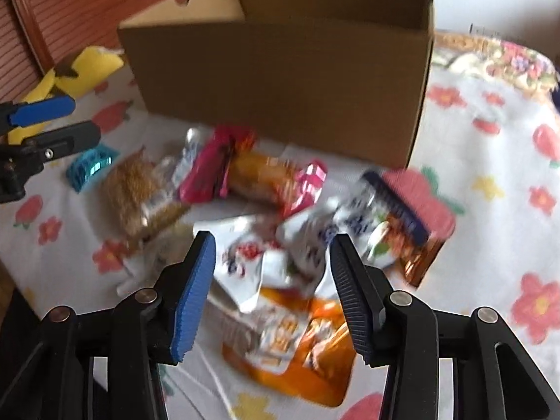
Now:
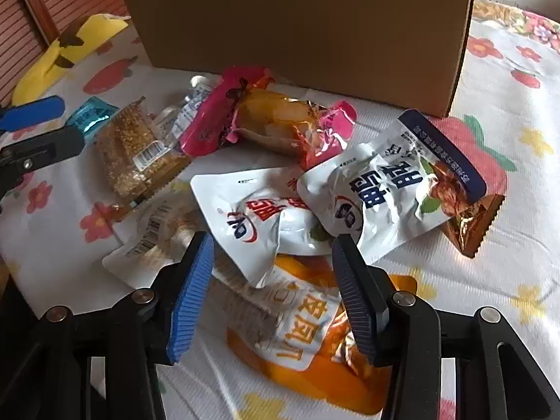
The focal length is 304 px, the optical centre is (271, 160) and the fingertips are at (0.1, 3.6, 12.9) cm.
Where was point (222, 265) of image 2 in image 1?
[217, 294]
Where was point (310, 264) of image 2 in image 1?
[286, 294]
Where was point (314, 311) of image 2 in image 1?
[289, 329]
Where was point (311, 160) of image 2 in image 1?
[288, 212]
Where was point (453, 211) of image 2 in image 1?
[401, 253]
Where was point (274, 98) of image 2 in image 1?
[259, 160]
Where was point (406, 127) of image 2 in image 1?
[368, 182]
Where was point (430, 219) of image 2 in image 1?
[381, 259]
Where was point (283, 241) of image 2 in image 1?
[265, 277]
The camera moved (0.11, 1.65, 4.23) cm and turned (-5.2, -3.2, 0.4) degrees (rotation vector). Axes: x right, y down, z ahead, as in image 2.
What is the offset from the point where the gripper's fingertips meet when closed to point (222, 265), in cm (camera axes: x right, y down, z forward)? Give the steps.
In image 1: (217, 294)
Lens distortion: too large to triangulate
Depth by eye: about 13.3 cm
Right of the camera: about -2.3 cm
Down from the camera: about 4.8 cm
Offset = (right, down, depth) - fingertips = (-2.3, 4.8, 13.3) - (0.1, 3.6, 12.9) = (-2.4, 1.2, 0.4) cm
Would the fingertips close on that exact spot? maybe
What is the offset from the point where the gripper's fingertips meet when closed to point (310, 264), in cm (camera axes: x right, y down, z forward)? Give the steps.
In image 1: (286, 294)
Lens distortion: small
With the camera's turn undone = (286, 294) rotated by (5.2, 3.2, -0.4) degrees = (303, 263)
Shift in x = 303 - 310 = -7 px, too small to triangulate
Depth by eye: about 14.5 cm
Right of the camera: about 1.9 cm
Down from the camera: about 5.2 cm
Offset = (right, down, depth) - fingertips = (1.9, 5.2, 14.5) - (0.1, 3.6, 12.9) = (1.8, 1.6, 1.6) cm
Would the fingertips close on that exact spot? no
